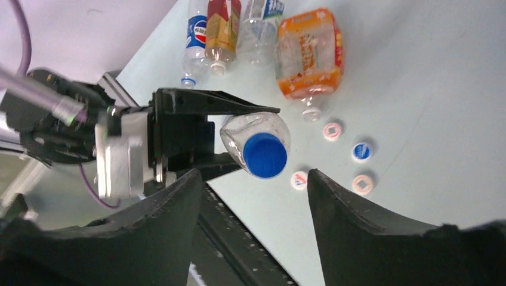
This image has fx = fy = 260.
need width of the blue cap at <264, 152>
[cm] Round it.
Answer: 3 cm
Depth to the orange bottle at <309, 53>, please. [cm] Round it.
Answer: 45 cm
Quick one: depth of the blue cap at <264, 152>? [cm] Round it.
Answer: 18 cm
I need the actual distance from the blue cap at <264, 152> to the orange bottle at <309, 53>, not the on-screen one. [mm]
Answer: 329 mm
